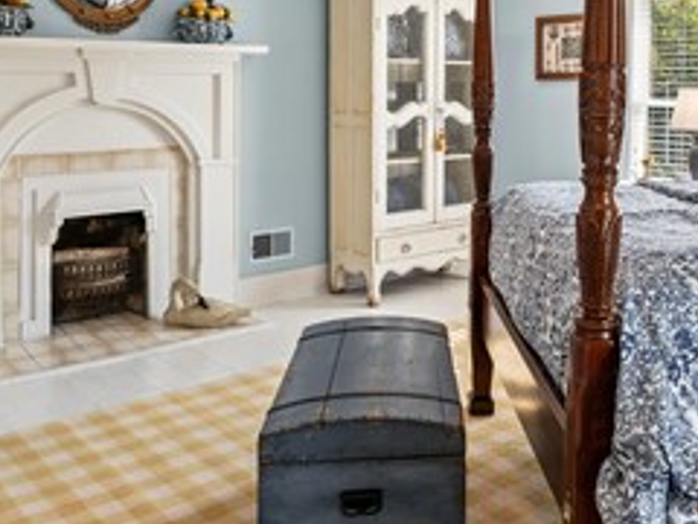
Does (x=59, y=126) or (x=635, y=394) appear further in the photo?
(x=59, y=126)

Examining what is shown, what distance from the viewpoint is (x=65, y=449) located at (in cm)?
340

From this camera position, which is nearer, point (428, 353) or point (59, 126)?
point (428, 353)

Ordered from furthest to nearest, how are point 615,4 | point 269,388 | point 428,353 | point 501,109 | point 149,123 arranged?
1. point 501,109
2. point 149,123
3. point 269,388
4. point 428,353
5. point 615,4

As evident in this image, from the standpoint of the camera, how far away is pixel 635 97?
4993mm

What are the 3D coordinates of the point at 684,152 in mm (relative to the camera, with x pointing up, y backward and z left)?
(637, -4845, -2004)

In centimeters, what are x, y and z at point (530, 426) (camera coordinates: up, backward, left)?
(-48, -259, -55)

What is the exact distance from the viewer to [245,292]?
520cm

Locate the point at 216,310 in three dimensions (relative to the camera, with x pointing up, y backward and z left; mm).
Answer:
(-219, -4777, 649)

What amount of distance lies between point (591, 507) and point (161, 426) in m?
2.14

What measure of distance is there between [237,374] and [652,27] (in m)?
3.06

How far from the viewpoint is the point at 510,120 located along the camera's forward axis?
5865 mm

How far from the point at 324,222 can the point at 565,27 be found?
200 cm

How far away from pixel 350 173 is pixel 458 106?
0.79 metres

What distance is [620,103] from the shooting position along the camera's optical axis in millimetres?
1667

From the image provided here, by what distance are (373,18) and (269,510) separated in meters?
3.24

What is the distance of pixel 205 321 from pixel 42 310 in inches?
29.7

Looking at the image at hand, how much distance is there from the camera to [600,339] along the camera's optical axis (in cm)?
170

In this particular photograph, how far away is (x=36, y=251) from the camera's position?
179 inches

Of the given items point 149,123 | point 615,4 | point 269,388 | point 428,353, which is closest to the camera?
point 615,4

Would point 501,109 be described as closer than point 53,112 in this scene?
No

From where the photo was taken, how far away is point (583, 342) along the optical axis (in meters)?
1.71

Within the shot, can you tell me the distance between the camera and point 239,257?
16.9 feet
